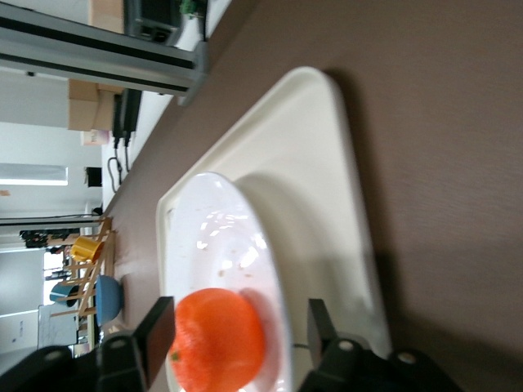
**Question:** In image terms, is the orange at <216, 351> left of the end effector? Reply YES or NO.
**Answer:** YES

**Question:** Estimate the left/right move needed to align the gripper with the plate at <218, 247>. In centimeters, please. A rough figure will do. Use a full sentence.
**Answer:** Centering the tool tip on the plate at <218, 247> calls for a sideways translation of 3 centimeters left.

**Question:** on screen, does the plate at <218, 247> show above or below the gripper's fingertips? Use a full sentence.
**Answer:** The plate at <218, 247> appears above the gripper's fingertips in the image.

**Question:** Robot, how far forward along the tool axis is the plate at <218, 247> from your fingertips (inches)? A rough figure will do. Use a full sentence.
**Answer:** To be level with the plate at <218, 247>, the gripper must still advance 5 inches.

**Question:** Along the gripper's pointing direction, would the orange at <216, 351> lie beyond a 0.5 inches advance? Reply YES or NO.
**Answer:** YES

